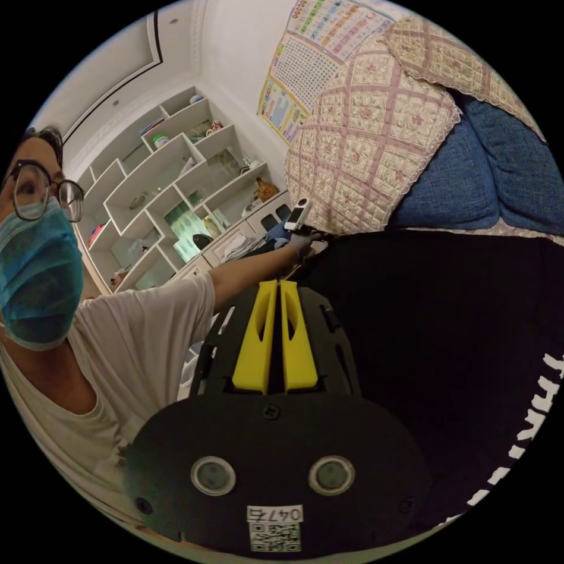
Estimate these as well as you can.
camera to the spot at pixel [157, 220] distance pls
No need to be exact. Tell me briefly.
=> The camera sees the spot at pixel [157, 220] at a depth of 143 cm.
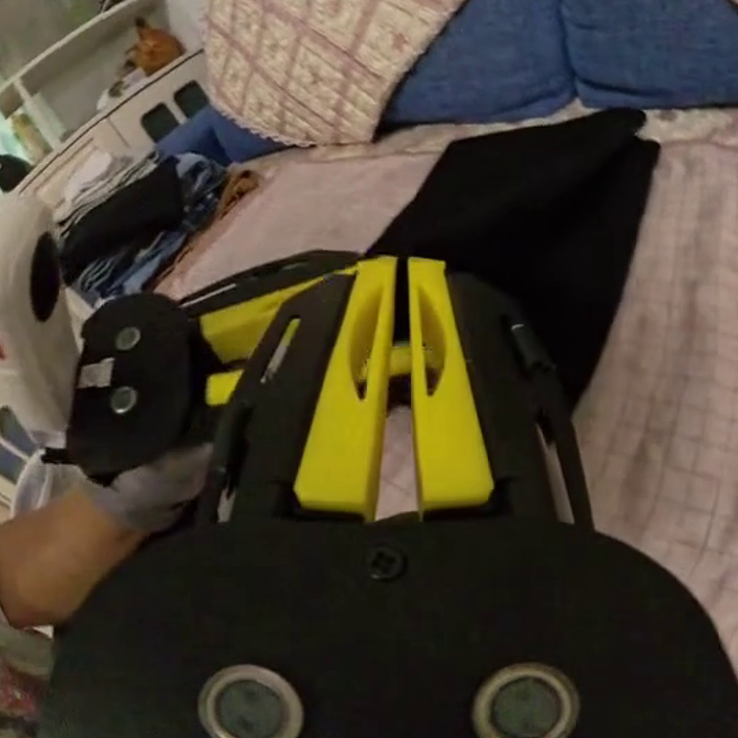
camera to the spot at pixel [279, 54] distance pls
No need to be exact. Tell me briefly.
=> The camera sees the spot at pixel [279, 54] at a depth of 67 cm.
